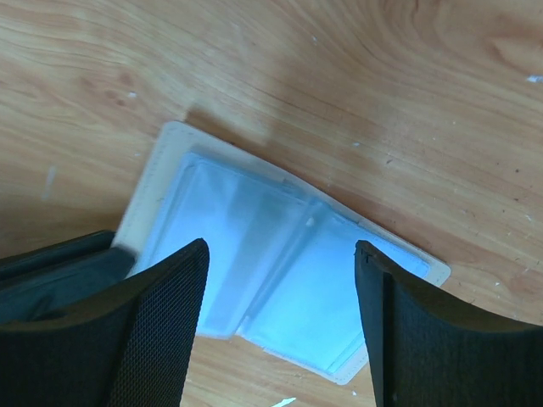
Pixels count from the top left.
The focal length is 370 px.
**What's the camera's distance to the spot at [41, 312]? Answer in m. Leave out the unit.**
0.169

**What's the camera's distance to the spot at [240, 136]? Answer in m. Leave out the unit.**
0.173

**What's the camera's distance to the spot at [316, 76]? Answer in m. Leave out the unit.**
0.157

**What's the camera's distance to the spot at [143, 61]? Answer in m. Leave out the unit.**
0.164

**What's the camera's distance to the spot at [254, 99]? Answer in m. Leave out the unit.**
0.165

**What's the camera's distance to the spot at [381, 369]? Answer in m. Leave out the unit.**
0.101

